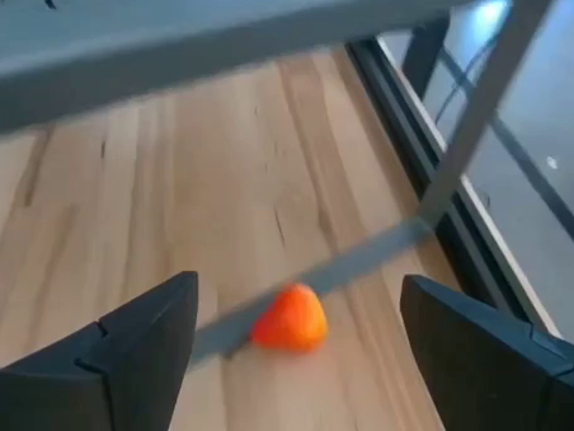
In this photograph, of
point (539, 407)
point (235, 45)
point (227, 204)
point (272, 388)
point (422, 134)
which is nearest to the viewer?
point (539, 407)

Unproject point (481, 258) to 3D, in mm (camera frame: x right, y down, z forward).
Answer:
(103, 23, 221)

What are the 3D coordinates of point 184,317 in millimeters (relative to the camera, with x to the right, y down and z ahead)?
(-23, 23, 90)

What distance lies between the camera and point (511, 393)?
67mm

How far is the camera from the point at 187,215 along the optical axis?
24.4 centimetres

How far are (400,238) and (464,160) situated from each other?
0.059 m

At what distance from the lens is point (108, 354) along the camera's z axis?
0.203ft

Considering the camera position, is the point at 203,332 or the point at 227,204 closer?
the point at 203,332

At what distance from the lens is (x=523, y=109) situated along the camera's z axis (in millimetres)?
1885

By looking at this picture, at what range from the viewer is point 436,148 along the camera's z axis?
0.275 m

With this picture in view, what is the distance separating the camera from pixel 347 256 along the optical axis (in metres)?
0.235

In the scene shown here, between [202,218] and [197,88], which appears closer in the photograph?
[202,218]

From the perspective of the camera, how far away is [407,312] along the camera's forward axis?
4.12 inches

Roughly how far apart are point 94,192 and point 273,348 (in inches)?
5.75

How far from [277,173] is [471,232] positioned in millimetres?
122

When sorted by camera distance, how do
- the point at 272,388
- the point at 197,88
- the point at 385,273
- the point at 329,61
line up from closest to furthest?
the point at 272,388 < the point at 385,273 < the point at 197,88 < the point at 329,61

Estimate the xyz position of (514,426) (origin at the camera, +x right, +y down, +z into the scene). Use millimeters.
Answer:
(36, 34, 67)

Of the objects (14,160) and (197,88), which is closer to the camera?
(14,160)

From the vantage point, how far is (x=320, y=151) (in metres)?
0.289

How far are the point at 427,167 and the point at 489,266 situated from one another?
0.251ft

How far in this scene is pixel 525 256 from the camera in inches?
53.46
